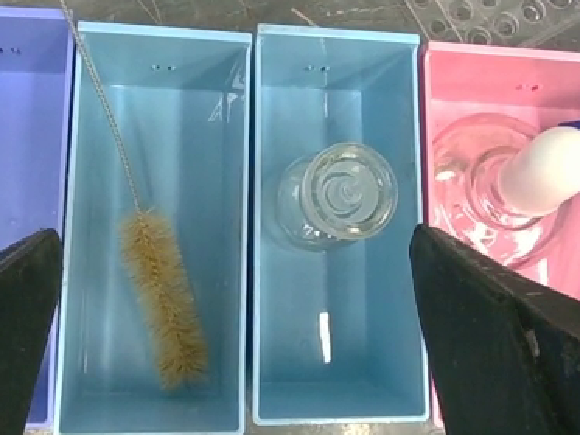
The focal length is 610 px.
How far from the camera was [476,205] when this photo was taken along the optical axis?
28.7 cm

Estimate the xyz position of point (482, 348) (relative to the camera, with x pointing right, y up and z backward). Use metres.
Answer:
(0.033, -0.022, -0.110)

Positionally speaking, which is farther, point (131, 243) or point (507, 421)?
point (131, 243)

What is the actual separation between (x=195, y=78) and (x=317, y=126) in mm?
74

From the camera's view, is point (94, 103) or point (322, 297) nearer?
point (94, 103)

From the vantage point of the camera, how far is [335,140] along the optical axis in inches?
13.28

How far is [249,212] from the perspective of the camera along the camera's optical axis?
0.857 ft

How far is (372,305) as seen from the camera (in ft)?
1.052

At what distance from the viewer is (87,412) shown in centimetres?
25.9

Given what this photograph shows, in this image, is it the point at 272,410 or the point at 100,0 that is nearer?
the point at 272,410

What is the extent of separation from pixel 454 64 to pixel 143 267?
0.573 feet

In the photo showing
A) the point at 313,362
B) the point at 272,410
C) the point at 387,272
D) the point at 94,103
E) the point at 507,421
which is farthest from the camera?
the point at 313,362

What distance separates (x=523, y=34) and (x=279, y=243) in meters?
0.173

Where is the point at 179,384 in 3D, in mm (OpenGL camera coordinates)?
(-53, -80, -297)

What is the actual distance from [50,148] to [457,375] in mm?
249

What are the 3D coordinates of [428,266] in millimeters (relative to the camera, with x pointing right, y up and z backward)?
(31, -11, -140)

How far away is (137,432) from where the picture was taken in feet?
0.779

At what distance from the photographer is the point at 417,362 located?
0.881 feet

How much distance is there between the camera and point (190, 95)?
0.321m

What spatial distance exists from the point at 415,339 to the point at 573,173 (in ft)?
0.305

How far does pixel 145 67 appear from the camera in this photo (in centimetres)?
28.5

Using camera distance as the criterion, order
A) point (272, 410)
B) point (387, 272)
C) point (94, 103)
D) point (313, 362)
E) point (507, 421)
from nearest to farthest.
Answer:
point (507, 421), point (272, 410), point (94, 103), point (387, 272), point (313, 362)

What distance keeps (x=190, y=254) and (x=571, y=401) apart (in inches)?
9.76
